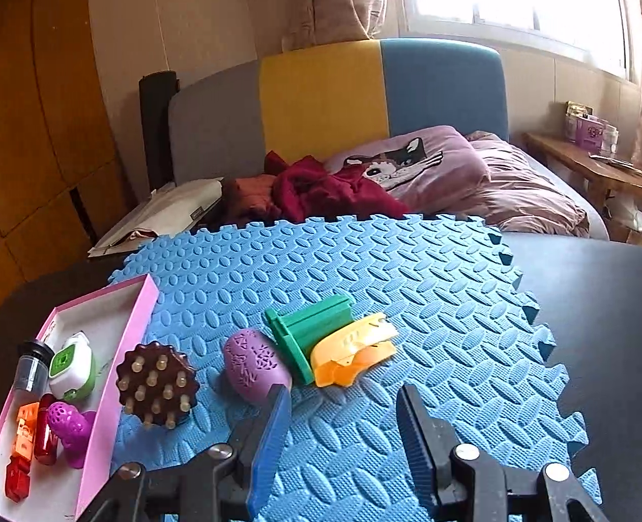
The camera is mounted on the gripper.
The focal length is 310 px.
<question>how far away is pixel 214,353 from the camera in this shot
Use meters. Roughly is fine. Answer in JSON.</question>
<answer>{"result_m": 0.25}</answer>
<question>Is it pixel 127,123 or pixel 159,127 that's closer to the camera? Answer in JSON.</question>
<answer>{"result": "pixel 159,127"}</answer>
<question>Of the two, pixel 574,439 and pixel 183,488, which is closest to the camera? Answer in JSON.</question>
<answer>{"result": "pixel 183,488"}</answer>
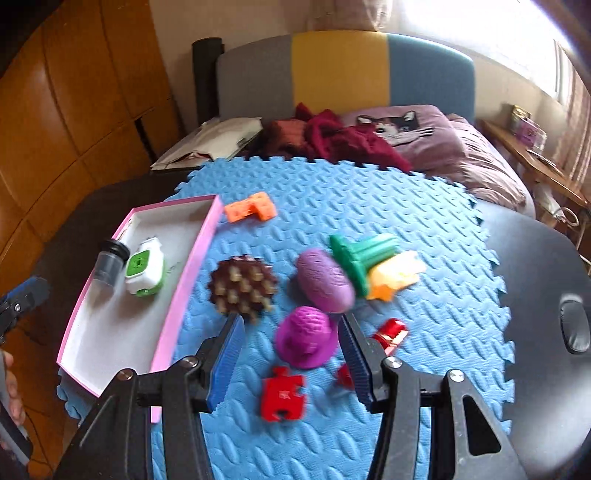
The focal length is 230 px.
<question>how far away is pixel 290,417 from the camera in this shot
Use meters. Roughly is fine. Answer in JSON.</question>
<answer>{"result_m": 0.14}</answer>
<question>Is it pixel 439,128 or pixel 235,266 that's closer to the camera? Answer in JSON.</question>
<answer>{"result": "pixel 235,266"}</answer>
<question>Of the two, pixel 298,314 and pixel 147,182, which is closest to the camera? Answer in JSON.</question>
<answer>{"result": "pixel 298,314"}</answer>
